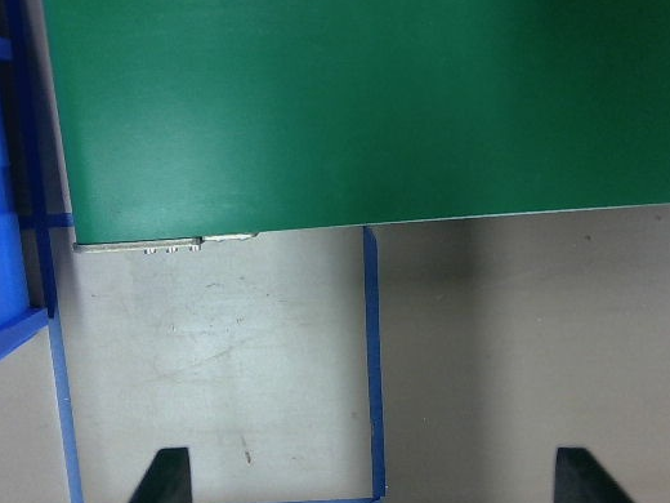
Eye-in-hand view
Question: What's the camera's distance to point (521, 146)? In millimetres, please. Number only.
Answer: 359

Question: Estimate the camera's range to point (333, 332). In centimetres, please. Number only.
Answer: 45.2

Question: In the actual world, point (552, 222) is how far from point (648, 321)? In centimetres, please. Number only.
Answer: 10.9

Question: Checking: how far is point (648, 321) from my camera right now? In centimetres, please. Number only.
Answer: 45.3

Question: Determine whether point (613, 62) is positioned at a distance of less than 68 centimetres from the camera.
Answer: yep

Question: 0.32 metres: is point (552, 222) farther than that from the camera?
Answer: yep

